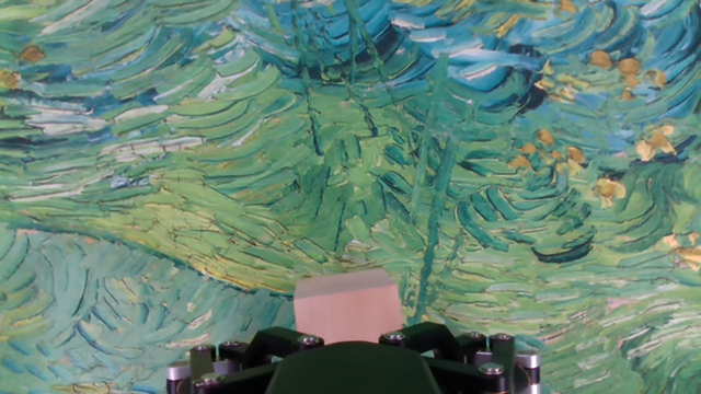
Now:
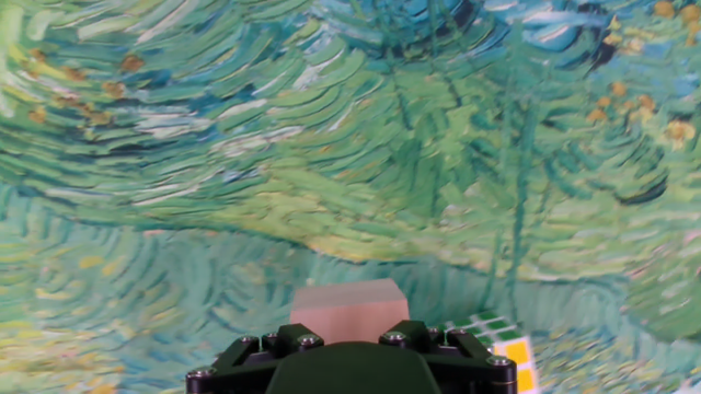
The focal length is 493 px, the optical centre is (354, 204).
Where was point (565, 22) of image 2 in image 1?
[495, 61]
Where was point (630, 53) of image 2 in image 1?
[562, 100]
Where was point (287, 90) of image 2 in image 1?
[192, 98]
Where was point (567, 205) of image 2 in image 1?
[481, 254]
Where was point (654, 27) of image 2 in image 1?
[589, 77]
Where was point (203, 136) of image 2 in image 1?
[95, 137]
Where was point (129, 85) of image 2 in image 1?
[26, 77]
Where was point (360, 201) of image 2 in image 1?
[258, 225]
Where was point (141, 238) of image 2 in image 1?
[14, 236]
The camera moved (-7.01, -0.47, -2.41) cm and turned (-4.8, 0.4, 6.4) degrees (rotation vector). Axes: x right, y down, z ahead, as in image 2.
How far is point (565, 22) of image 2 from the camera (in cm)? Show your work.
Match in image 1: (495, 61)
Lens distortion: small
Without the rotation = (495, 61) rotated by (4.8, -0.4, -6.4) degrees = (476, 0)
Shift in x = 476 − 565 = -89 px
Pixels from centre = 476 − 354 = 122 px
Depth = (focal length × move right − pixels from centre × move ahead) / shift = (493 × (-7.01) − 122 × (-2.41)) / (-89) = (-3455.93 − (-294.02)) / (-89) = -3161.91 / (-89) = 35.5 cm
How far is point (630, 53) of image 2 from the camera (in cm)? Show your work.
Match in image 1: (562, 100)
Lens distortion: small
Without the rotation = (562, 100) rotated by (4.8, -0.4, -6.4) degrees = (547, 33)
Shift in x = 547 − 630 = -83 px
Pixels from centre = 547 − 354 = 193 px
Depth = (focal length × move right − pixels from centre × move ahead) / shift = (493 × (-7.01) − 193 × (-2.41)) / (-83) = (-3455.93 − (-465.13)) / (-83) = -2990.8 / (-83) = 36.0 cm
